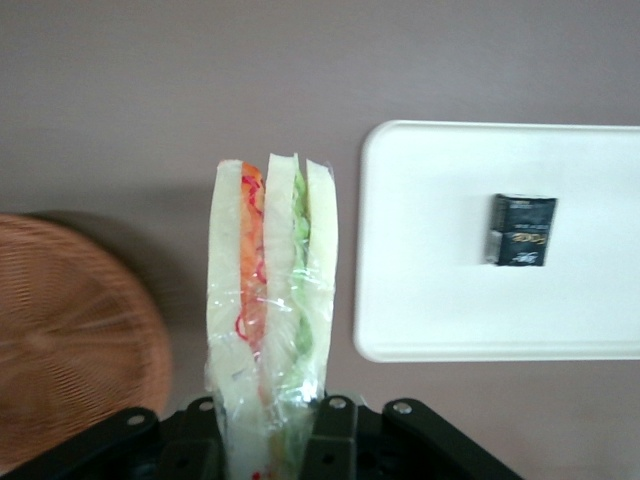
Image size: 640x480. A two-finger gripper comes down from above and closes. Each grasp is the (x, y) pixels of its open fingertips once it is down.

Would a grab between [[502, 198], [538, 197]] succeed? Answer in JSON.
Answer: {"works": false, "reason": "too_narrow"}

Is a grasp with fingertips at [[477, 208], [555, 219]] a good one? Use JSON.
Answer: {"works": true}

